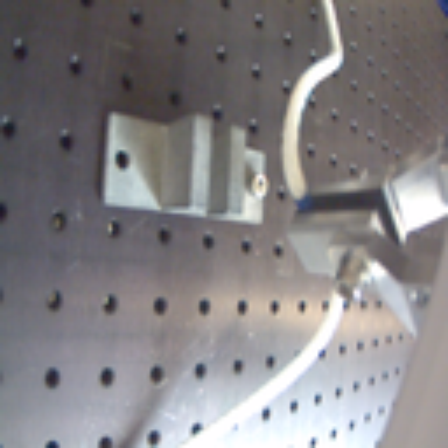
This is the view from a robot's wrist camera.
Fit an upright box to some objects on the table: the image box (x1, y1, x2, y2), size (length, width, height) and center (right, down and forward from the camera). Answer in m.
1. silver metal bracket: [105, 112, 270, 224], [0.085, 0.031, 0.027], [-0.007, -0.018, 0.160] m

